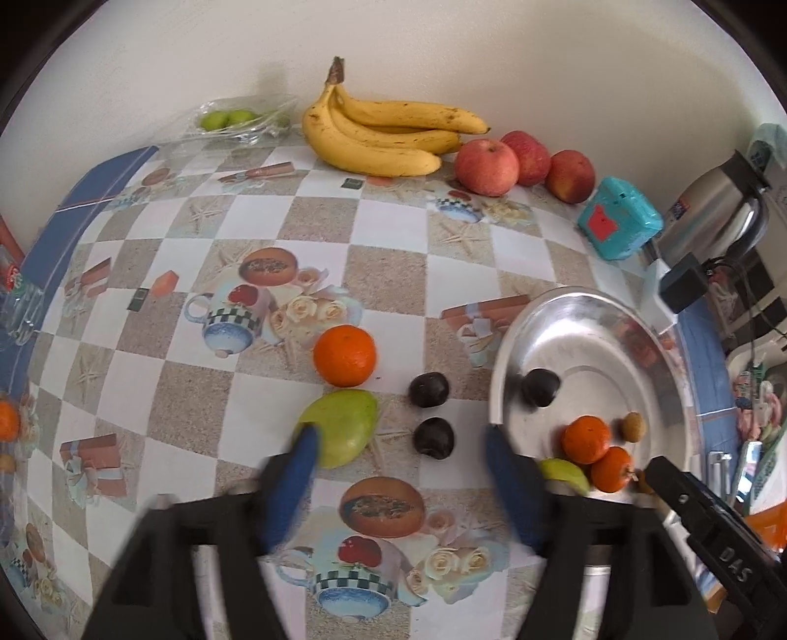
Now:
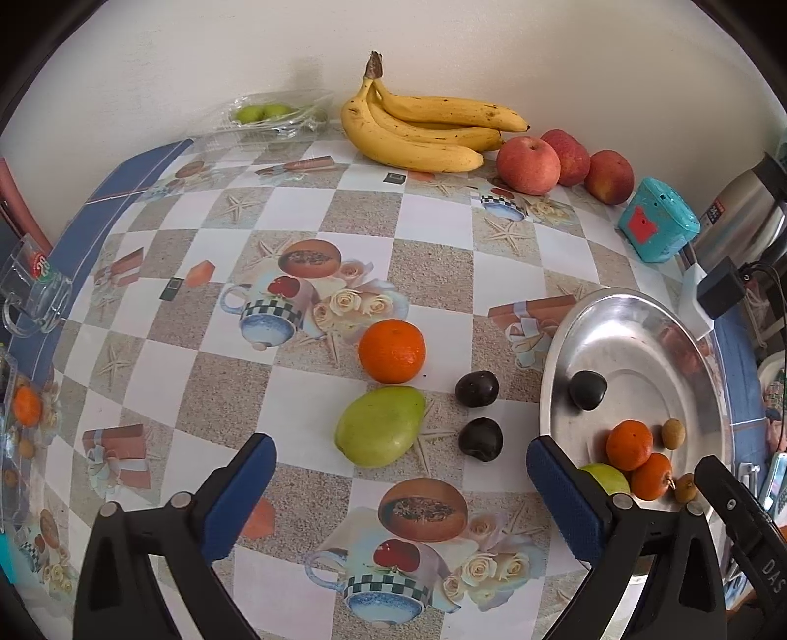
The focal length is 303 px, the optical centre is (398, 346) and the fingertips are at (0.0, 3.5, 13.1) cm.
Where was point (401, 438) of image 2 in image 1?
[354, 440]
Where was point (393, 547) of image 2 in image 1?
[355, 543]
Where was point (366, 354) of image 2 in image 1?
[320, 359]
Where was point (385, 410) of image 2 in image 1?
[338, 412]
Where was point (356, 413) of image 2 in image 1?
[312, 416]
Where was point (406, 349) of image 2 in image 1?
[356, 354]
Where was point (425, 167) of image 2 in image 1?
[383, 172]
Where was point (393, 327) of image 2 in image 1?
[344, 332]
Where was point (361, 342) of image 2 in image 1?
[315, 348]
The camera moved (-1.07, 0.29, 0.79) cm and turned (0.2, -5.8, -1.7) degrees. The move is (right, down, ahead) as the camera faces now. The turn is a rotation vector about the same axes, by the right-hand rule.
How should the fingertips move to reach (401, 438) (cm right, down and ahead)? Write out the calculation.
In image 1: (354, 440)
Lens distortion: too large to triangulate
Estimated depth: about 14.9 cm
Right of the camera: about 0.1 cm
Down from the camera: about 4.7 cm
Offset = (right, down, depth) - fingertips = (0.1, 4.7, 14.9) - (0.0, 3.5, 13.1) = (0.1, 1.2, 1.8) cm
If I closed now, would that point be between the fingertips? maybe
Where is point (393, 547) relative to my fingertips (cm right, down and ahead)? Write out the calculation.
In image 1: (355, 543)
Lens distortion: too large to triangulate
Estimated depth: about 14.9 cm
Right of the camera: about -0.3 cm
Down from the camera: about 11.7 cm
Offset = (right, down, depth) - fingertips = (-0.3, 11.7, 14.9) - (0.0, 3.5, 13.1) = (-0.3, 8.2, 1.8) cm
If I closed now, would that point be between the fingertips? no
